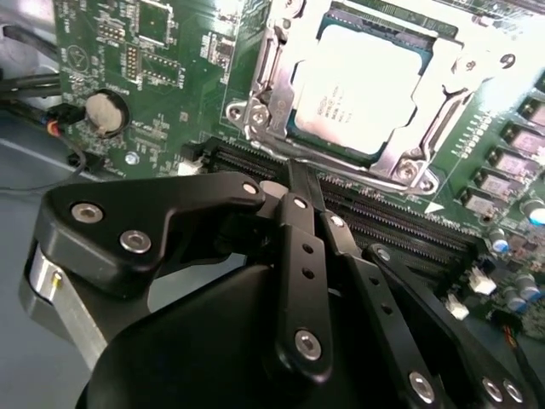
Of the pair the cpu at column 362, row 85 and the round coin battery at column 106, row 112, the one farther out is the round coin battery.
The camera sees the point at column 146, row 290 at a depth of 8 centimetres.
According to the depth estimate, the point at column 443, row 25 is 12 centimetres from the camera.
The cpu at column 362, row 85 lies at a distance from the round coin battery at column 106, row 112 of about 13 centimetres.
